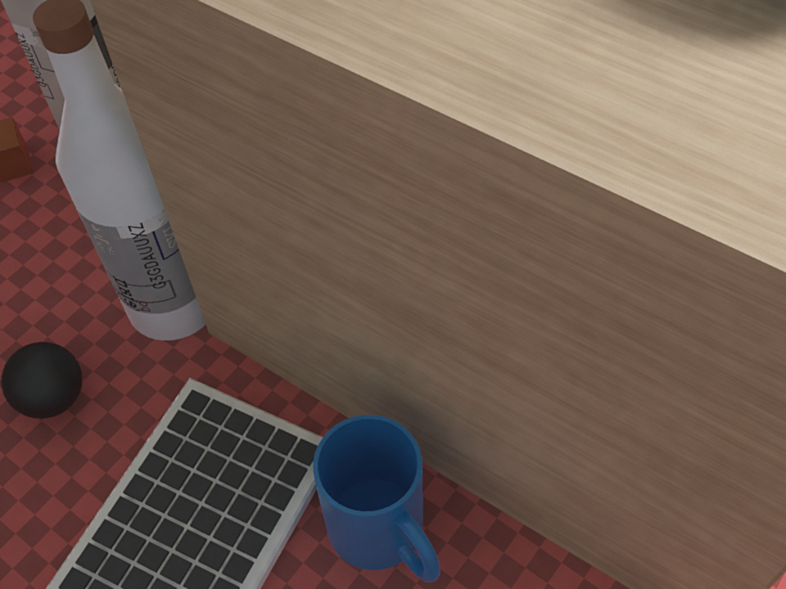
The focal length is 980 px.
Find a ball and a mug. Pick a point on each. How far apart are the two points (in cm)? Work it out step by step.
Ball: pixel (42, 379), depth ~ 71.4 cm
Mug: pixel (372, 482), depth ~ 71.5 cm
Difference in the image plane ~ 25.2 cm
Depth difference = 71.5 - 71.4 = 0.1 cm
Straight-line distance = sqrt(difference in the image plane**2 + depth difference**2) = sqrt(25.2**2 + 0.1**2) = 25.2 cm
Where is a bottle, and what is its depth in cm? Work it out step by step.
Location: (115, 181)
Edges: (66, 186), (145, 158)
Size in the image = sqrt((145 - 66)**2 + (186 - 158)**2) = 84 px
Real size ~ 5.7 cm
Depth = focal length * real size / size in the image = 980 * 5.7 / 84 = 66.5 cm
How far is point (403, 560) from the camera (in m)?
0.66
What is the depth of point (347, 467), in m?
0.68
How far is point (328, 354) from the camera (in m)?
0.68
